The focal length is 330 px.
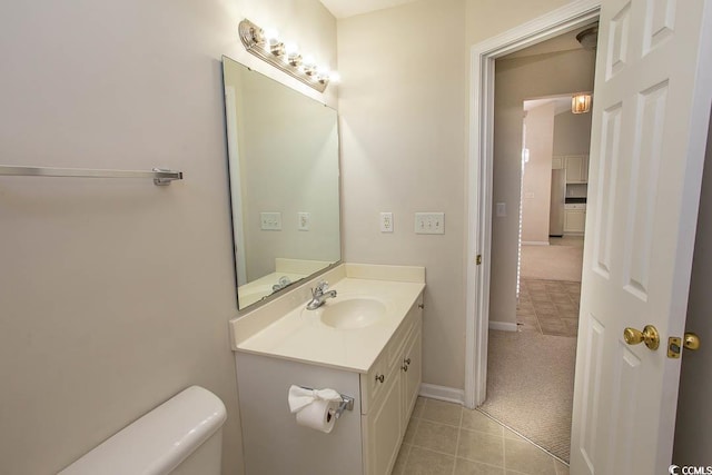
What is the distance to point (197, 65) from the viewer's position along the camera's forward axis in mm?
1136

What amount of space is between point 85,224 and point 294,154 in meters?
1.08

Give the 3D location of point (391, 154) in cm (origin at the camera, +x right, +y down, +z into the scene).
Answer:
(22, -51, 203)

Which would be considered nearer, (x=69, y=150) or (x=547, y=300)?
(x=69, y=150)

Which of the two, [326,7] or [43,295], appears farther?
[326,7]

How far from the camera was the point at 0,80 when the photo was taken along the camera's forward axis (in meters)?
0.69

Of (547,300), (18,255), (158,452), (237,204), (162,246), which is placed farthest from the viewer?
(547,300)

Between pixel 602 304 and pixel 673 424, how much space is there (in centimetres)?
44

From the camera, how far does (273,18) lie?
1.50 m

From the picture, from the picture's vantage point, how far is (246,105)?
1.37 metres

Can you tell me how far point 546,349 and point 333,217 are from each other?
2.14 m

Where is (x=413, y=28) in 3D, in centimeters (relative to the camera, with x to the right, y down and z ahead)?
(33, -120, 189)

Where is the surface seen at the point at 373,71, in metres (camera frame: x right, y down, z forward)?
(0.10, -1.01, 2.00)

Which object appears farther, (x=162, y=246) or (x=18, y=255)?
(x=162, y=246)

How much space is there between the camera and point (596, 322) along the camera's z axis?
127 centimetres

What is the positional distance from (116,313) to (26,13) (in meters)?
0.73

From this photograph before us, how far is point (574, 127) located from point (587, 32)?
6.82 meters

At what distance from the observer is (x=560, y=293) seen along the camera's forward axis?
13.8ft

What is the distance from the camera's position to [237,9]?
1.29 metres

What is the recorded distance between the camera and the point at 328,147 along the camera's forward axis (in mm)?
2033

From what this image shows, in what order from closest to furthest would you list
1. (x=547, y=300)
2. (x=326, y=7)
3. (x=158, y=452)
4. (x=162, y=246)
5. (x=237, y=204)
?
(x=158, y=452) → (x=162, y=246) → (x=237, y=204) → (x=326, y=7) → (x=547, y=300)

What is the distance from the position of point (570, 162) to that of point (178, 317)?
30.7 ft

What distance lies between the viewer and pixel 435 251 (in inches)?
79.7
